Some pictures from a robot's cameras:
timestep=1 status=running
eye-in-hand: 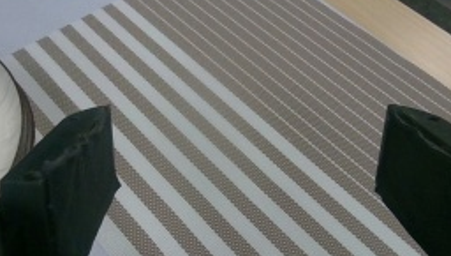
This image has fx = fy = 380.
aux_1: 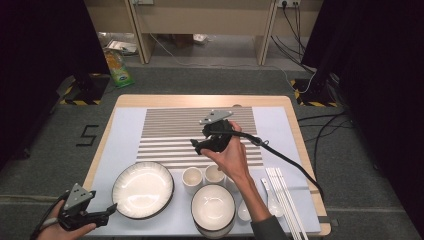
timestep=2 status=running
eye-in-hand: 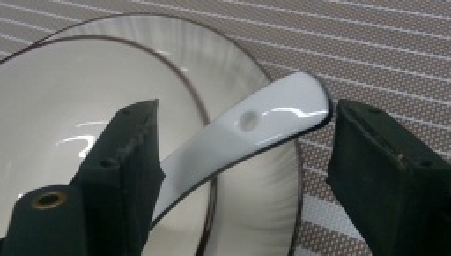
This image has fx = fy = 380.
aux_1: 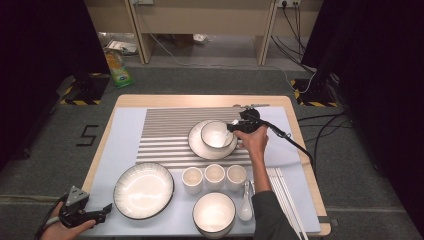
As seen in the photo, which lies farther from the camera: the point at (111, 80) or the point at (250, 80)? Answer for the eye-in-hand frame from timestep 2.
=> I think the point at (250, 80).
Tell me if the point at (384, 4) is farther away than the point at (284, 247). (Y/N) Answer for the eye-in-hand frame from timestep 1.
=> Y
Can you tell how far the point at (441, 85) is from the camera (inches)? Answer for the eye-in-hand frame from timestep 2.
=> The camera is 7.4 in from the point at (441, 85).
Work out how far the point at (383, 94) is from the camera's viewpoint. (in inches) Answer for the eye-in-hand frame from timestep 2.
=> 7.5 in or so.
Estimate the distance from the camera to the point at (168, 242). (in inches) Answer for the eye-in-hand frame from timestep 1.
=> Around 9.9 in.
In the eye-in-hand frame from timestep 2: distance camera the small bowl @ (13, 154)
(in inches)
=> About 6.3 in from the camera.
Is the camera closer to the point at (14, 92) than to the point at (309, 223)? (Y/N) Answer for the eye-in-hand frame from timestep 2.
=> Y
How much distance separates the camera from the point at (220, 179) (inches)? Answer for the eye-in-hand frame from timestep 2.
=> The depth is 7.2 in.
